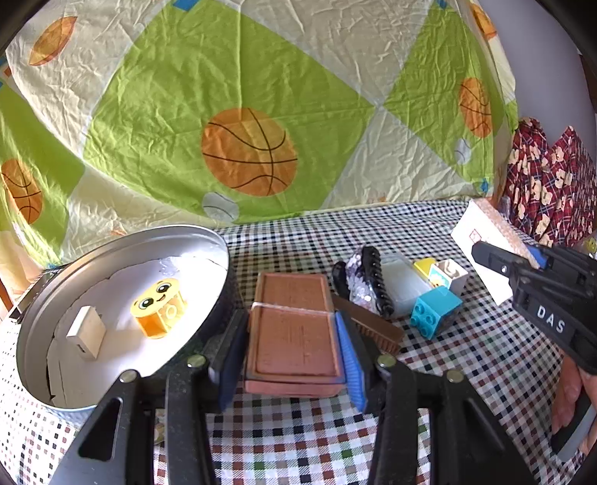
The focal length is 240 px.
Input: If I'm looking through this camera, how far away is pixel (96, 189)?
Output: 31.3 cm or so.
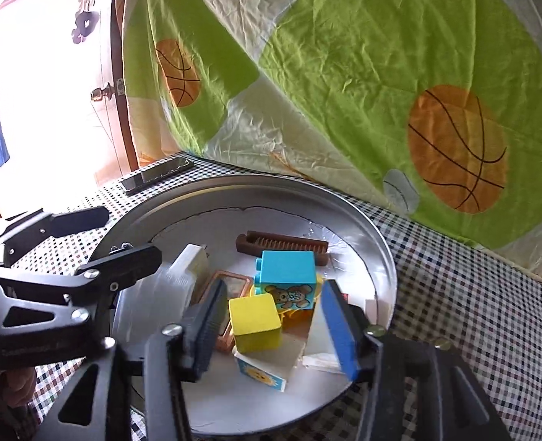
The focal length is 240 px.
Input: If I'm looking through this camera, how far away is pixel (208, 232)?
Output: 28.4 cm or so.
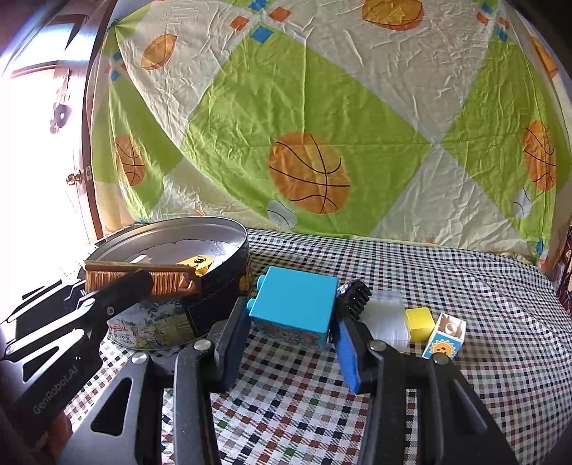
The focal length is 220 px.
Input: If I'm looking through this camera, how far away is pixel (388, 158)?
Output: 34.2 cm or so.
